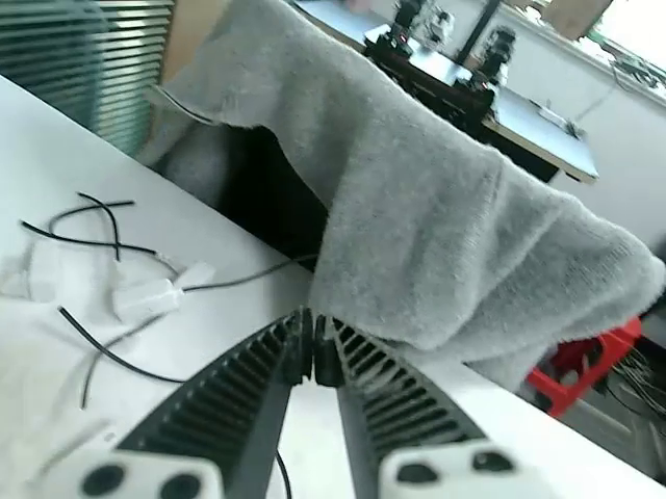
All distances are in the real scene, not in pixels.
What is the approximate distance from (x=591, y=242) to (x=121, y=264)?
42.0cm

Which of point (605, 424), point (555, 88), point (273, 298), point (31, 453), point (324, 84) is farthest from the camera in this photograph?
point (555, 88)

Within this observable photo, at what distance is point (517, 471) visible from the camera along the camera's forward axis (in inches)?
2.98

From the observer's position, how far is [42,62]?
83.7 centimetres

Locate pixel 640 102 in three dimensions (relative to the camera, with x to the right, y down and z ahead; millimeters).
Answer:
(1187, -534, 1796)

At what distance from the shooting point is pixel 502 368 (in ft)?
1.705

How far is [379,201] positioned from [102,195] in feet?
1.044

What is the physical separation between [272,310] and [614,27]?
1969 mm

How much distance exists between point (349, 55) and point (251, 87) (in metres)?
0.094

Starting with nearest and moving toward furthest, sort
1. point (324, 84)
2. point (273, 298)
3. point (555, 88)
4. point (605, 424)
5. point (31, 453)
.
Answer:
point (31, 453)
point (324, 84)
point (273, 298)
point (605, 424)
point (555, 88)

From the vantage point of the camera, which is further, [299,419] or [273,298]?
[273,298]

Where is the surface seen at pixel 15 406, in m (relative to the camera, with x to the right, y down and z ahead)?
(-0.222, 0.117, 0.335)

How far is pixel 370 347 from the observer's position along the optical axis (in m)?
0.114

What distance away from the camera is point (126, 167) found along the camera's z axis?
1.852 feet

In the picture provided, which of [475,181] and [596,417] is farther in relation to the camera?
[596,417]

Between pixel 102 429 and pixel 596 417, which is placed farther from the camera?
pixel 596 417

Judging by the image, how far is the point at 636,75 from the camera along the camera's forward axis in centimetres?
176.5

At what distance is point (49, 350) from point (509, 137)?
122.4cm

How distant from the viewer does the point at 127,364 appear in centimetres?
38.6

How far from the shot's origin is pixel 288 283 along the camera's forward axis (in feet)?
1.731

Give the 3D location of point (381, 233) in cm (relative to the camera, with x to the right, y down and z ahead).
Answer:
(4.4, -0.8, 38.6)

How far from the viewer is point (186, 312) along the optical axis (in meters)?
0.447
